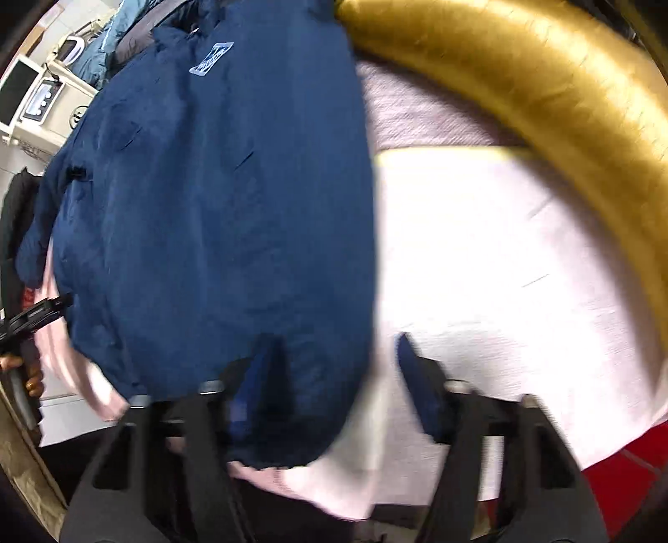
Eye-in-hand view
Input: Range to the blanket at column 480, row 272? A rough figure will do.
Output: approximately 13 cm
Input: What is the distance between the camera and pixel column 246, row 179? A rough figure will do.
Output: approximately 14 cm
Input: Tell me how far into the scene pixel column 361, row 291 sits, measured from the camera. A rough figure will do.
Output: approximately 13 cm
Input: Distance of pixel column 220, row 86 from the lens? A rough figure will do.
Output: approximately 15 cm
